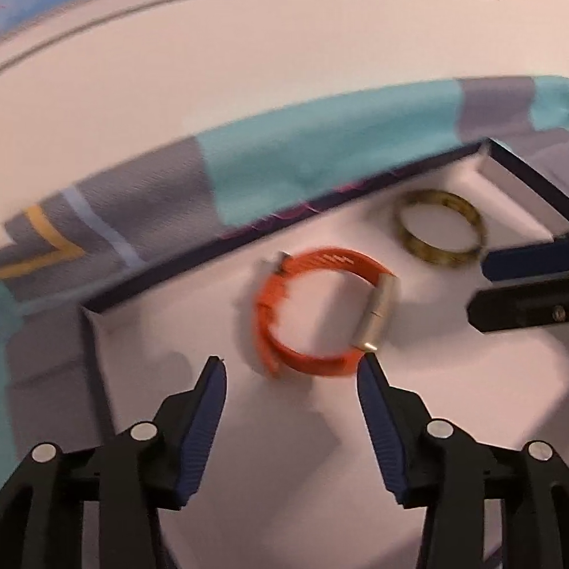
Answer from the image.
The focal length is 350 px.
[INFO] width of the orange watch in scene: 0.062 m
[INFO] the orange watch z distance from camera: 0.182 m
